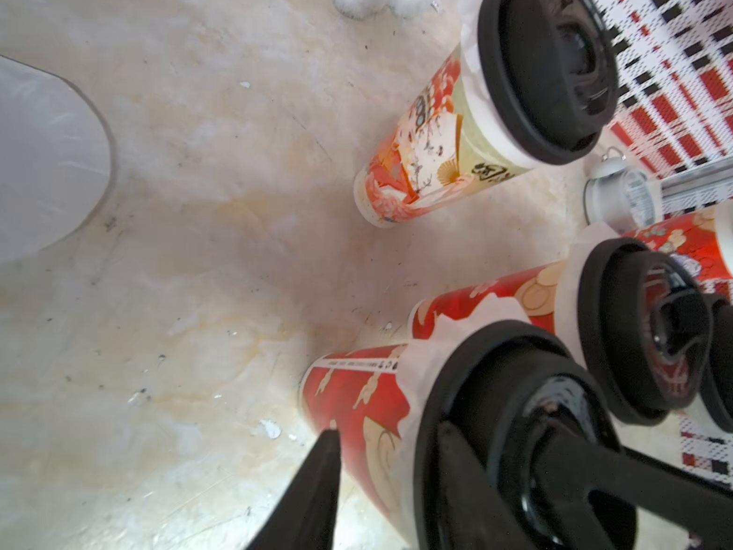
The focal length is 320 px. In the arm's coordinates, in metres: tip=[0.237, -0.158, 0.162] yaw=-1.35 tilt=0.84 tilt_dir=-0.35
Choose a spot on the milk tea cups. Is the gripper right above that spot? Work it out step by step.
Milk tea cups: at (437, 147)
Where the gripper would land: (387, 444)
Offset right in the picture: about 0.058 m
Offset up in the picture: about 0.129 m
Picture right, in the arm's axes = (cos(yaw), sin(yaw)) = (cos(-1.35), sin(-1.35)) = (0.219, -0.976)
Picture up, in the arm's axes = (-sin(yaw), cos(yaw)) = (0.976, 0.219)
Move = offset right * picture right + offset up * picture up = 0.058 * (0.219, -0.976) + 0.129 * (0.976, 0.219) = (0.139, -0.028) m
New position = tip + move = (0.237, -0.158) + (0.139, -0.028) = (0.376, -0.186) m
Length of the move = sqrt(0.139^2 + (-0.028)^2) = 0.142 m
Lined up (within 0.02 m)? 0.142 >= 0.02, so no
